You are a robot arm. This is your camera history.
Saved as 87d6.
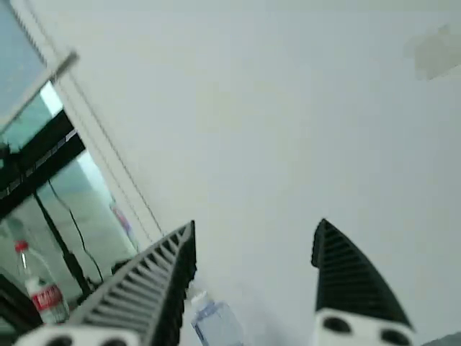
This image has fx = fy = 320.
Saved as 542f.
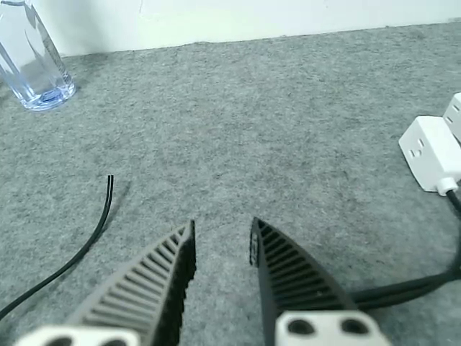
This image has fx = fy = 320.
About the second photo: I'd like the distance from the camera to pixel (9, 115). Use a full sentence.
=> The range from the camera to pixel (9, 115) is 36.3 centimeters.
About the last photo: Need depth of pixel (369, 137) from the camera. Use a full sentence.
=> Pixel (369, 137) has a depth from the camera of 27.3 centimeters.
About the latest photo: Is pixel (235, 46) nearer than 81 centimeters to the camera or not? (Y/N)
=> Y
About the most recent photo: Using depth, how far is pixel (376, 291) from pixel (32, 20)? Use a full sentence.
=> From pixel (376, 291) to pixel (32, 20) it is 38.0 centimeters.
